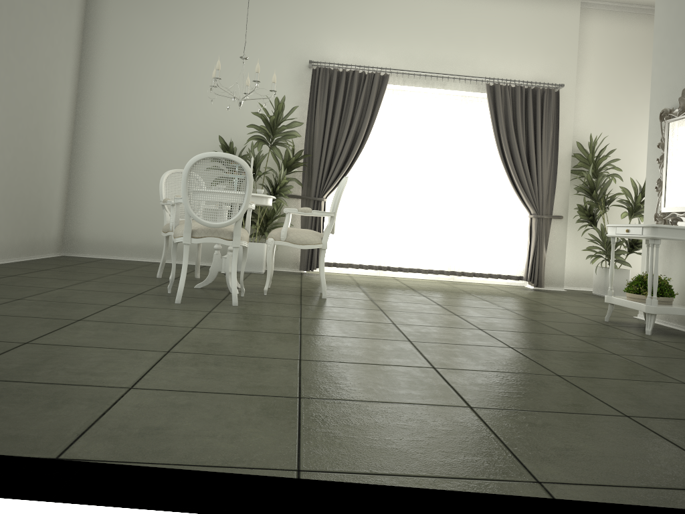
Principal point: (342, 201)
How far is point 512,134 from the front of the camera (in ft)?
24.6

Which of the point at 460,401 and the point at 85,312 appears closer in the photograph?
the point at 460,401

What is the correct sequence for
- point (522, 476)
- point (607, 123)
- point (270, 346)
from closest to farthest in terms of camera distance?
1. point (522, 476)
2. point (270, 346)
3. point (607, 123)

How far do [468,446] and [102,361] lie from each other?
4.86ft

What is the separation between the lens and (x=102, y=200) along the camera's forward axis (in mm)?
7366

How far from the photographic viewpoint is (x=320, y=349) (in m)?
2.93

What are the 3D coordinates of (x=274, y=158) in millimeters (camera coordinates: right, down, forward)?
(-826, -521, 7184)

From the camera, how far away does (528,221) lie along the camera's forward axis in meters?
7.70

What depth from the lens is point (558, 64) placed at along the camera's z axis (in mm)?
7838

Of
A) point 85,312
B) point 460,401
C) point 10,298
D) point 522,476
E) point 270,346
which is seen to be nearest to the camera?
point 522,476

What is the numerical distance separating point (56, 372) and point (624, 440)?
77.8 inches

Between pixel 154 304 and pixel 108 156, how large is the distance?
401 cm

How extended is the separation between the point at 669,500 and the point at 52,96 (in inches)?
273

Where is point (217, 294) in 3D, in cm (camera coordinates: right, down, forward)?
(-100, 75, 474)

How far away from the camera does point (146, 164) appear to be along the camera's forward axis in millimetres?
7419

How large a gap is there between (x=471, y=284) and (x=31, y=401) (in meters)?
6.32

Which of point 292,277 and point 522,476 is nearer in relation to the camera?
point 522,476

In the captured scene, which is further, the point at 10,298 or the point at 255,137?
the point at 255,137

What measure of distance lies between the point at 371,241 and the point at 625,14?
15.8 feet

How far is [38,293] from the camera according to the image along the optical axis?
4.05 m

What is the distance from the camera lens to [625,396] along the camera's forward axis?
2.45m

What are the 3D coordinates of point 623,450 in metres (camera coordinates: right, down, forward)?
(0.85, 0.76, 1.79)

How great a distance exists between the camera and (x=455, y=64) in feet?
25.4
